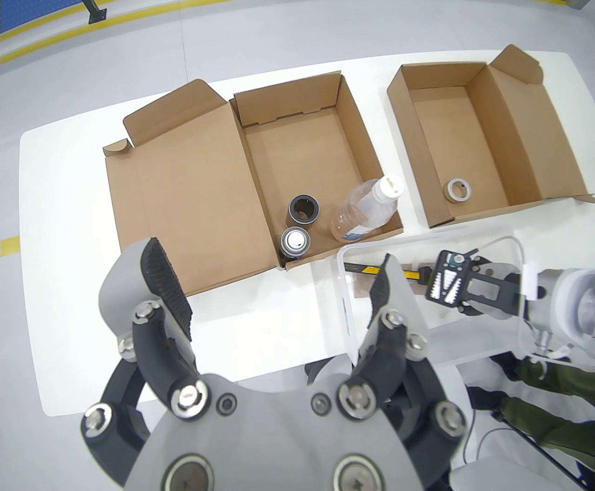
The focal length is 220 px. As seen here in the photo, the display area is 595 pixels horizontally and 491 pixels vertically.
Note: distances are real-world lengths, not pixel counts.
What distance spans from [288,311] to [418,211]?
1.069 ft

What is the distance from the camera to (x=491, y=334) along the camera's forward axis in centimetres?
34.6

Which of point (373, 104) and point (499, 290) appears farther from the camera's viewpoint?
point (373, 104)

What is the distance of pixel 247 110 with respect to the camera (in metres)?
0.415

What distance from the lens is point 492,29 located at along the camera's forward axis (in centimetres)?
154.1

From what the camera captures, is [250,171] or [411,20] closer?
[250,171]

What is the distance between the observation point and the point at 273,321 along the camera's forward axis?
1.326ft

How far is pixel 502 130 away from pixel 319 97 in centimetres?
39.4

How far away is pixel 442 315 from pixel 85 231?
707 mm

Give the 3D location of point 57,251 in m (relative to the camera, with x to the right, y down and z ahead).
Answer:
(-0.436, 0.006, 0.409)

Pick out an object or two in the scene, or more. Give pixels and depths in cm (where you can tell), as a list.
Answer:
- clear bottle [368,212]
- small can [294,241]: 32.0 cm
- pale ring [459,189]
- black sleeve [304,208]: 38.0 cm

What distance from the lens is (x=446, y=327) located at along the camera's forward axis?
40.8 cm

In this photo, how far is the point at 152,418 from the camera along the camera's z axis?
1079mm

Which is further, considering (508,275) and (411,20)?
(411,20)

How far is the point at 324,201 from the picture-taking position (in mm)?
436

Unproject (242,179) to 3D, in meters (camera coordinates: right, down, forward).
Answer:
(-0.066, -0.116, 0.373)

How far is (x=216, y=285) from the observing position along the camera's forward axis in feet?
1.149

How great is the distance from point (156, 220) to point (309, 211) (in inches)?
10.69
